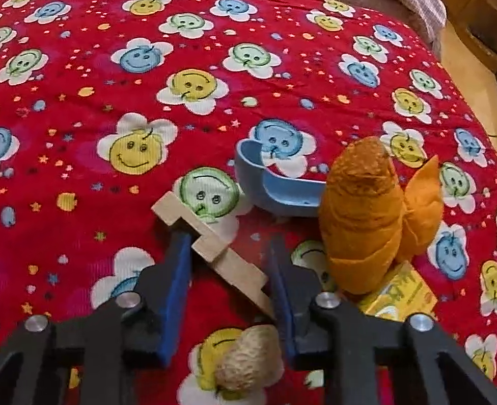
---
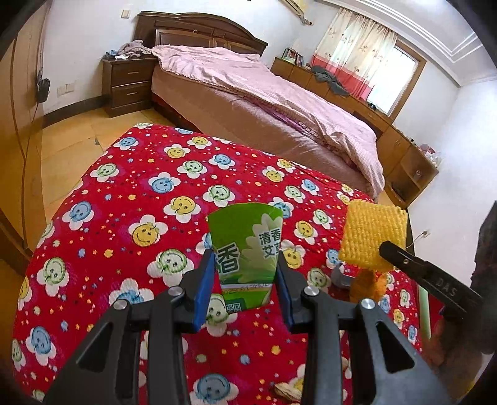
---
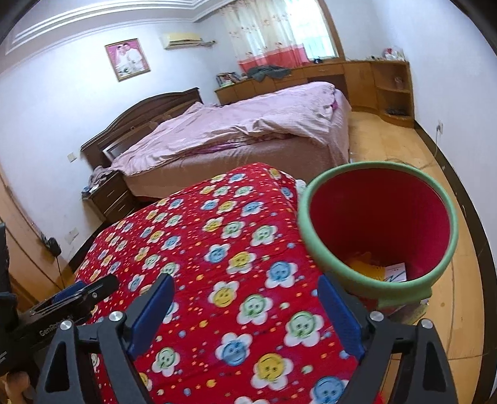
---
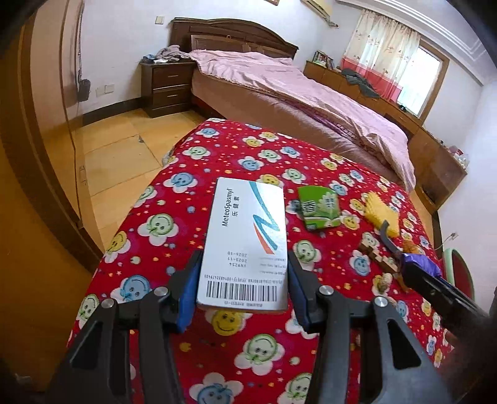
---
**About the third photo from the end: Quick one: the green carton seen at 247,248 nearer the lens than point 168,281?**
yes

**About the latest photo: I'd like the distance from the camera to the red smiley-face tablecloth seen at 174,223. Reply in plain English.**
Depth: 193 millimeters.

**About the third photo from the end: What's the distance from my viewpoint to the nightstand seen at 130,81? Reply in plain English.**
Estimated at 1101 millimeters.

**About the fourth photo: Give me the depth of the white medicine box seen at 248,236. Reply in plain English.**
Looks like 111 millimeters.

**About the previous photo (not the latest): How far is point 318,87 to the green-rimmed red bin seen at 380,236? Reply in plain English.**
My estimate is 1686 millimeters.

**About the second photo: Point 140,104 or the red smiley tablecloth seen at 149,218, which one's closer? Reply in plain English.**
That would be the red smiley tablecloth seen at 149,218.

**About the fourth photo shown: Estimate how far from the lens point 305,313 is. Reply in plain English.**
Its depth is about 70 millimeters.

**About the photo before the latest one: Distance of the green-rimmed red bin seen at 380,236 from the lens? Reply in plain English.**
Its depth is about 367 millimeters.

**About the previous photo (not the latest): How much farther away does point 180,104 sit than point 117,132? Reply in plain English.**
It's 788 millimeters farther away.

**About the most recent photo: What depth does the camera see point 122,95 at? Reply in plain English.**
1317 millimeters.

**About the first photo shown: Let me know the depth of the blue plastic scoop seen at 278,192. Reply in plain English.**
Depth: 130 millimeters.

